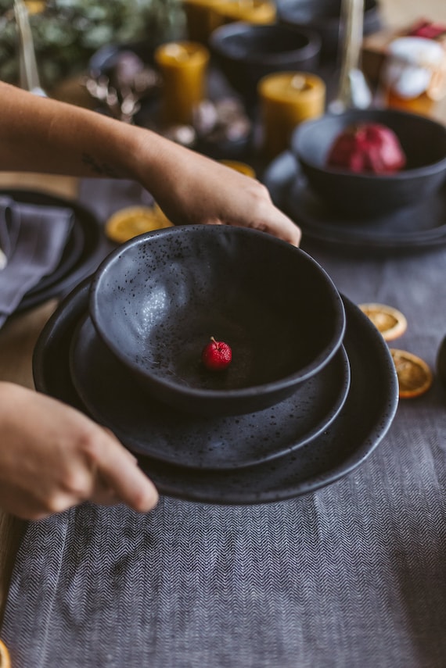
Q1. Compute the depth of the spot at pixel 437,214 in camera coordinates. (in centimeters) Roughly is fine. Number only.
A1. 92

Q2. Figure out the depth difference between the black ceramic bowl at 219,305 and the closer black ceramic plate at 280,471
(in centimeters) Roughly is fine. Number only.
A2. 10

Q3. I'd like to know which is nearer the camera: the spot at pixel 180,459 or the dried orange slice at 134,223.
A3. spot at pixel 180,459

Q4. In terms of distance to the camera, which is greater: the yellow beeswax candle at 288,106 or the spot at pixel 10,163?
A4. yellow beeswax candle at 288,106

